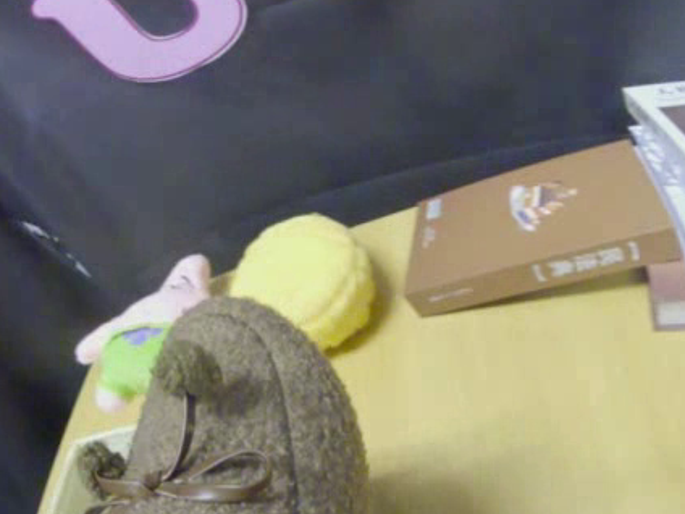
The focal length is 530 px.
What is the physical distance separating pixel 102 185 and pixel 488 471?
0.83 metres

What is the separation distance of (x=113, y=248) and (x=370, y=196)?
19.58 inches

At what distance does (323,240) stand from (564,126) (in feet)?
1.56

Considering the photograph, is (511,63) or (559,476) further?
(511,63)

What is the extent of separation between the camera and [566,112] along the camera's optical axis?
748 millimetres

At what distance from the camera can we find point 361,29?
0.71 m

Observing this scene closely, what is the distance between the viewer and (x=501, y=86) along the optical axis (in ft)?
2.43

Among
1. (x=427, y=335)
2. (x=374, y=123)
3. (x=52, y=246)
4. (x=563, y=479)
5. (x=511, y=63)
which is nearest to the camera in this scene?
(x=563, y=479)

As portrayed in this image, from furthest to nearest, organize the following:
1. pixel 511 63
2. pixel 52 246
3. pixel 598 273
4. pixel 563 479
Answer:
pixel 52 246, pixel 511 63, pixel 598 273, pixel 563 479

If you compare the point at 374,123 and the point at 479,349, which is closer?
the point at 479,349

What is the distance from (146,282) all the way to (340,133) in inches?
20.08

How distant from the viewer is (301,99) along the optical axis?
2.589ft

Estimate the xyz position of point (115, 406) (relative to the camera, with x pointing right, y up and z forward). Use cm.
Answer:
(-27.5, -19.4, 57.1)

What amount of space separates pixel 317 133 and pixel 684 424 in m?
0.68

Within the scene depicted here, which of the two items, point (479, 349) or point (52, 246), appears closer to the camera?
point (479, 349)

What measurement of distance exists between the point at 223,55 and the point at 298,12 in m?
0.14

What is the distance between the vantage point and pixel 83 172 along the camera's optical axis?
0.87 meters

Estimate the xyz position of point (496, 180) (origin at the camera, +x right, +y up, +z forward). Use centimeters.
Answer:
(17.8, 10.9, 60.2)

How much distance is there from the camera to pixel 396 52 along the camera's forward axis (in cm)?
72.7

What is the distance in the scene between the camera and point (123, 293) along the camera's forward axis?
1023mm

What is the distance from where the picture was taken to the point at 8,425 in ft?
2.29

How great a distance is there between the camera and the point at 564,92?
2.392ft

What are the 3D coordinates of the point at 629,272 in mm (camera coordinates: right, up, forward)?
(280, -3, 469)
